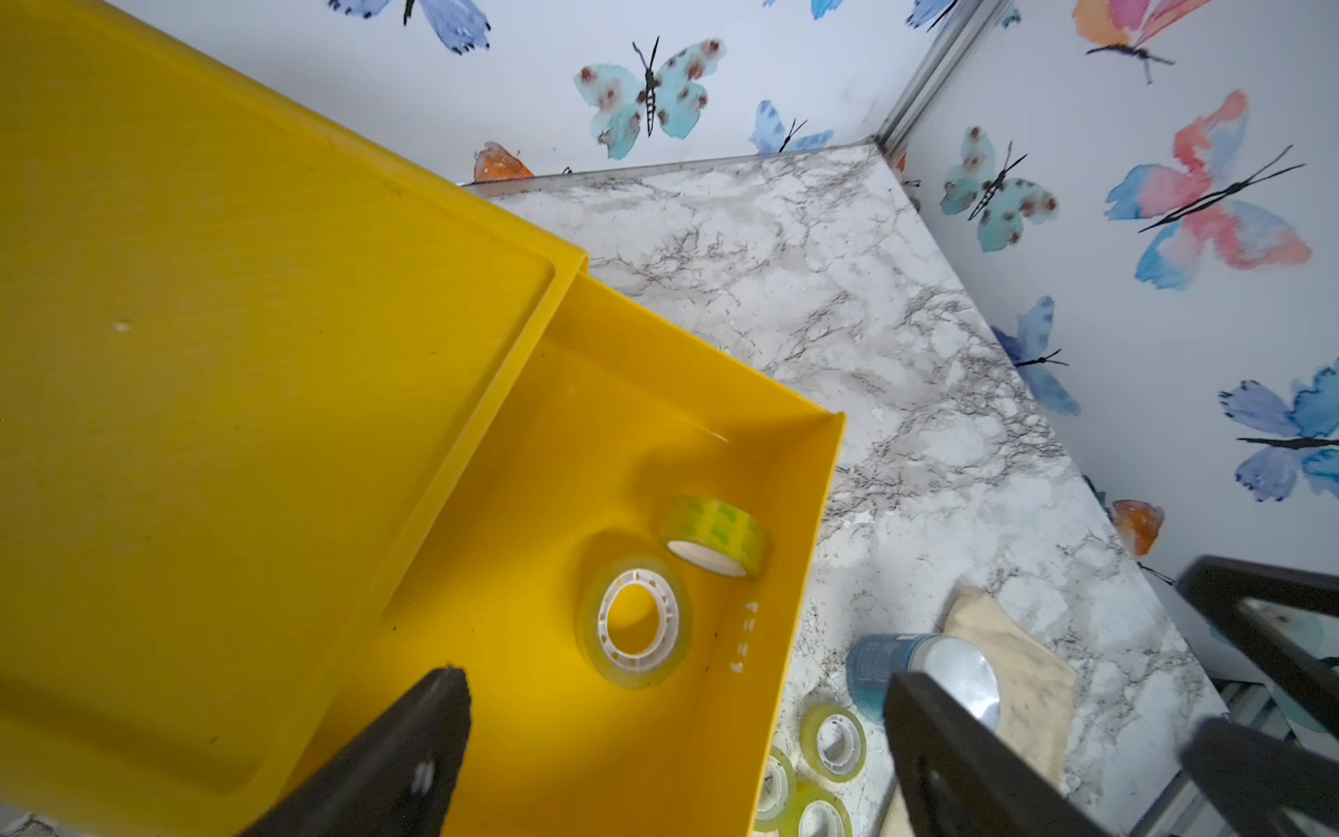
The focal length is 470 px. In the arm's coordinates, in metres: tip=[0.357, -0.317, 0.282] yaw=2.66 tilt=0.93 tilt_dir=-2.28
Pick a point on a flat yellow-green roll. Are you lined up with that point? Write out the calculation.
Flat yellow-green roll: pixel (634, 619)
Where the gripper would land if lowered straight down: (604, 674)
Error right in the image ~ 0.013 m
Error up in the image ~ 0.019 m
Image right, in the arm's axes = (cos(yaw), sin(yaw)) = (cos(2.66), sin(2.66)) = (-0.886, 0.463)
Image up, in the arm's axes = (-sin(yaw), cos(yaw)) = (-0.463, -0.886)
Move = error right * image right + error up * image up = 0.013 * (-0.886, 0.463) + 0.019 * (-0.463, -0.886) = (-0.020, -0.011) m
New position = tip + move = (0.357, -0.317) + (-0.020, -0.011) = (0.337, -0.328) m
Distance to move = sqrt((-0.020)**2 + (-0.011)**2) = 0.023 m
Lined up (within 0.02 m)? 0.023 >= 0.02, so no
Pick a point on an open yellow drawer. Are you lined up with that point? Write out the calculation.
Open yellow drawer: pixel (810, 519)
Where the gripper would land if lowered straight down: (604, 674)
Error right in the image ~ 0.071 m
Error up in the image ~ 0.050 m
Image right, in the arm's axes = (cos(yaw), sin(yaw)) = (cos(2.66), sin(2.66)) = (-0.886, 0.463)
Image up, in the arm's axes = (-sin(yaw), cos(yaw)) = (-0.463, -0.886)
Move = error right * image right + error up * image up = 0.071 * (-0.886, 0.463) + 0.050 * (-0.463, -0.886) = (-0.086, -0.011) m
New position = tip + move = (0.357, -0.317) + (-0.086, -0.011) = (0.271, -0.328) m
Distance to move = sqrt((-0.086)**2 + (-0.011)**2) = 0.087 m
Lined up (within 0.02 m)? 0.087 >= 0.02, so no
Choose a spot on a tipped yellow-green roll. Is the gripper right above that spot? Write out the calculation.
Tipped yellow-green roll: pixel (713, 536)
Where the gripper would land if lowered straight down: (604, 674)
Error right in the image ~ 0.037 m
Error up in the image ~ 0.046 m
Image right, in the arm's axes = (cos(yaw), sin(yaw)) = (cos(2.66), sin(2.66)) = (-0.886, 0.463)
Image up, in the arm's axes = (-sin(yaw), cos(yaw)) = (-0.463, -0.886)
Move = error right * image right + error up * image up = 0.037 * (-0.886, 0.463) + 0.046 * (-0.463, -0.886) = (-0.054, -0.024) m
New position = tip + move = (0.357, -0.317) + (-0.054, -0.024) = (0.303, -0.341) m
Distance to move = sqrt((-0.054)**2 + (-0.024)**2) = 0.059 m
Lined up (within 0.02 m)? 0.059 >= 0.02, so no
